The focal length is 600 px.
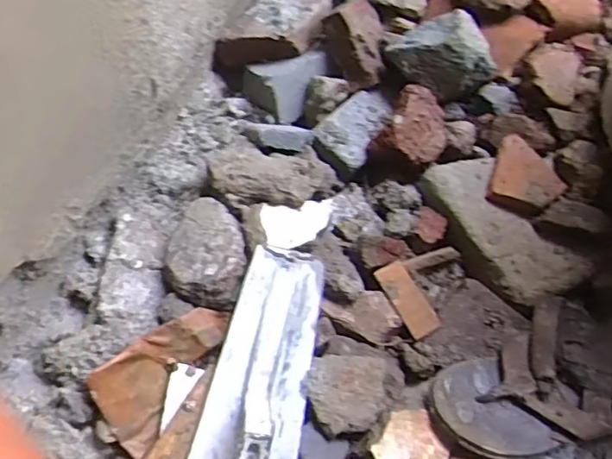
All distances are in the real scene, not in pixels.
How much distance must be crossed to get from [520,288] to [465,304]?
0.068 m

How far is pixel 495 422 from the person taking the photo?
2.033ft

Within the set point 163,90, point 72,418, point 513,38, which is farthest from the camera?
point 513,38

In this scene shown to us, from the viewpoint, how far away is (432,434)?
606 mm

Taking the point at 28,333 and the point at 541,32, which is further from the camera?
the point at 541,32

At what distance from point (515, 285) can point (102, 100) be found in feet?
1.607

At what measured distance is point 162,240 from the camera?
27.15 inches

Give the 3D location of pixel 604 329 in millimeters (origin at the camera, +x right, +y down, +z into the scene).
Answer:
(349, 116, 696)

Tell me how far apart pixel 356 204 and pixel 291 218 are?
0.108m

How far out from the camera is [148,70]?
2.048 ft

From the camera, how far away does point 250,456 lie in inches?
21.40

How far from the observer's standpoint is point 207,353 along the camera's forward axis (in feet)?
2.092

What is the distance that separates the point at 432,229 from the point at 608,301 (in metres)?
0.239

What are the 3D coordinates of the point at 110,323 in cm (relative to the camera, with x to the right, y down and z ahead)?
(-20.3, 9.8, 61.8)

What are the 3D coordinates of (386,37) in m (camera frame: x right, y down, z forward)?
(0.116, -0.278, 0.863)

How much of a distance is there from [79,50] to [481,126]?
537 mm

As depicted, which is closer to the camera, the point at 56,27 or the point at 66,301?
the point at 56,27

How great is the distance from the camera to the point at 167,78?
676 mm

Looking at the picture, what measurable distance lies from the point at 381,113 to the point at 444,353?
1.109 ft

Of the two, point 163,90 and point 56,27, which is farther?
point 163,90

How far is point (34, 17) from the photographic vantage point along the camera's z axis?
1.388ft

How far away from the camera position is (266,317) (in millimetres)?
628

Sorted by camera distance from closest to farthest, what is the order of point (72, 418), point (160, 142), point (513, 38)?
1. point (72, 418)
2. point (160, 142)
3. point (513, 38)
